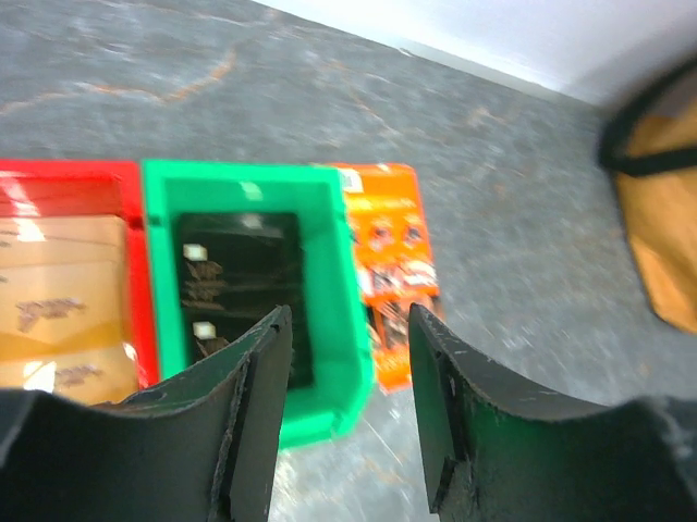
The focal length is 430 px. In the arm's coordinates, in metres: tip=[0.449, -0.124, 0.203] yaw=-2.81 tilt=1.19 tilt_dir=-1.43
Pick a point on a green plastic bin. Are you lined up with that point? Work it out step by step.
Green plastic bin: pixel (322, 410)
Where the gripper would land if lowered vertically: (240, 354)
Gap right in the image: about 0.048 m
Gap up in the image: about -0.038 m
Image right, in the arm's axes = (cos(yaw), sin(yaw)) = (cos(-2.81), sin(-2.81)) = (-0.946, -0.326)
Image up, in the arm's axes = (-sin(yaw), cos(yaw)) = (0.326, -0.946)
Move = gap right * image right + gap up * image up = 0.048 * (-0.946, -0.326) + (-0.038) * (0.326, -0.946) = (-0.058, 0.020) m
Goal = tip + move = (0.449, -0.124) + (-0.058, 0.020) = (0.391, -0.104) m
Distance to move = sqrt((-0.058)^2 + 0.020^2) = 0.061 m
Lined up (within 0.02 m)? 0.061 >= 0.02, so no
